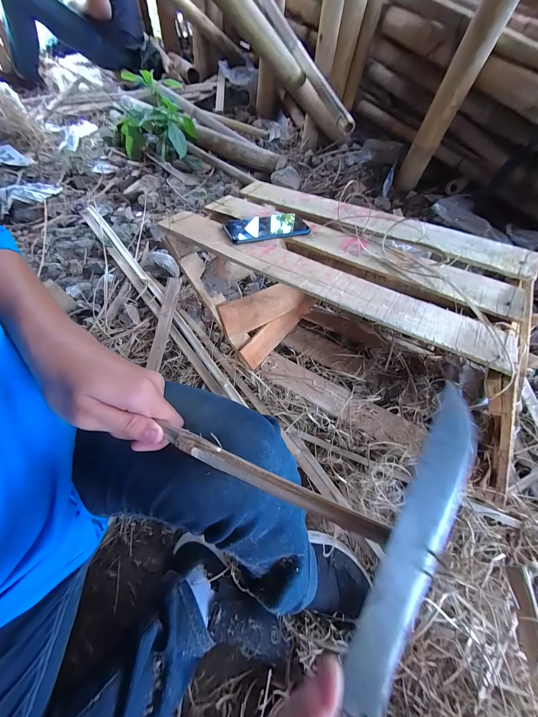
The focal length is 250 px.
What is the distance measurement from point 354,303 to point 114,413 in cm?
32.4

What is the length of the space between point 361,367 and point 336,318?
0.605 ft

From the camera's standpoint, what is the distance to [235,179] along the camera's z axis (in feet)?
3.41

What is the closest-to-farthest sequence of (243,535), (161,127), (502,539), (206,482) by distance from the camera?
(206,482)
(243,535)
(502,539)
(161,127)

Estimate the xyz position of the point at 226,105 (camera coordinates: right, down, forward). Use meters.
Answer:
(-0.239, -1.435, 1.443)

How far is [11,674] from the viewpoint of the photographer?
30.2 centimetres

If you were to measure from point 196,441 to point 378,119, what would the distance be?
5.044 ft

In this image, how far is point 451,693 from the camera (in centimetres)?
35.8

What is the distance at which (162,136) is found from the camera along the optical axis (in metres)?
1.14

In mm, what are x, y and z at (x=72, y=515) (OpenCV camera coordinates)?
(-239, 191, 309)

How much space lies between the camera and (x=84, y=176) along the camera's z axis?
1126 millimetres

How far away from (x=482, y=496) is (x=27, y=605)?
2.481 feet

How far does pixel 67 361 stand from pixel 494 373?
0.45 m

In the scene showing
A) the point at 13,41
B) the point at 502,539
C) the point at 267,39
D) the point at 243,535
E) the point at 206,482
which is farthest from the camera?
the point at 13,41

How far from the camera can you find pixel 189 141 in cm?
112.8

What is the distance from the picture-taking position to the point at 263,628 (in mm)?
420

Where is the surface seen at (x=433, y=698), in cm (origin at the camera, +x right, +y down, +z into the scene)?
(23.0, 47.6, 35.6)

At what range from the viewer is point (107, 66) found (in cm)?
161.7

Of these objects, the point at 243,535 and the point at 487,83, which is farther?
the point at 487,83

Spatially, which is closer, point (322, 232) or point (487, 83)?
point (322, 232)

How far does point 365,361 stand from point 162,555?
64.2 centimetres

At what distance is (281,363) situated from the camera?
2.204 feet

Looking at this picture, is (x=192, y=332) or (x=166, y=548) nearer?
(x=166, y=548)
